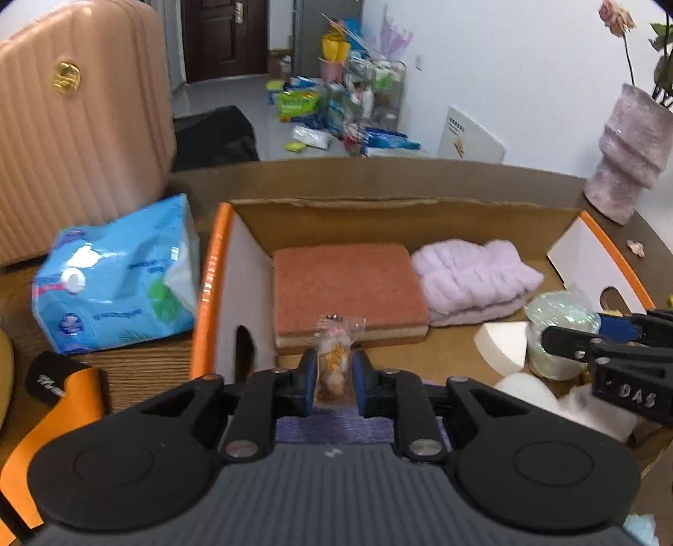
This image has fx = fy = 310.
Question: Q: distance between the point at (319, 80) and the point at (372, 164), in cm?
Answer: 239.2 cm

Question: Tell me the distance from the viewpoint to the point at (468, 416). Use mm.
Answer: 71 mm

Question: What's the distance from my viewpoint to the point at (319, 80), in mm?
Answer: 2223 mm

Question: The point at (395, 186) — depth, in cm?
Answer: 34.6 cm

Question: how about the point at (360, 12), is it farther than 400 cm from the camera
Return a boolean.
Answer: false

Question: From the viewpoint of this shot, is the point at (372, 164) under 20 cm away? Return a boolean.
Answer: false

